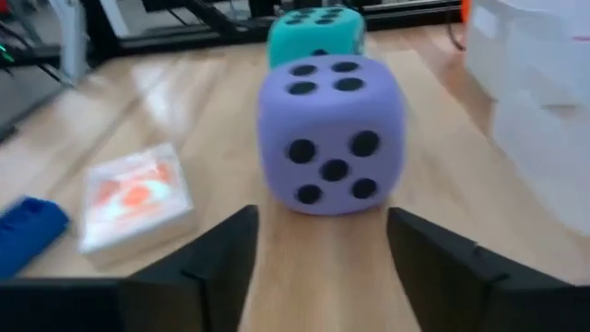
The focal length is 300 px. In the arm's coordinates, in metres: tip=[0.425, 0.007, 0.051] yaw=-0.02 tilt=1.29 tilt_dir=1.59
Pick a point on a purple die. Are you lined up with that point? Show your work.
Purple die: at (333, 138)
Spot straight below the gripper: (331, 309)
Offset right in the image ≈ 0.008 m
Offset up in the image ≈ 0.058 m
Image right, in the arm's axes = (cos(yaw), sin(yaw)) = (cos(-0.02), sin(-0.02)) = (1.000, -0.020)
Image up, in the arm's axes = (-sin(yaw), cos(yaw)) = (0.020, 1.000)
Move = offset right · image right + offset up · image up = 0.008 · (1.000, -0.020) + 0.058 · (0.020, 1.000) = (0.009, 0.058) m
New position = tip + move = (0.425, 0.007) + (0.009, 0.058) = (0.434, 0.065) m
Distance to move = √(0.009² + 0.058²) = 0.059 m
Lined up (within 0.02 m)? 0.059 ≥ 0.02, so no
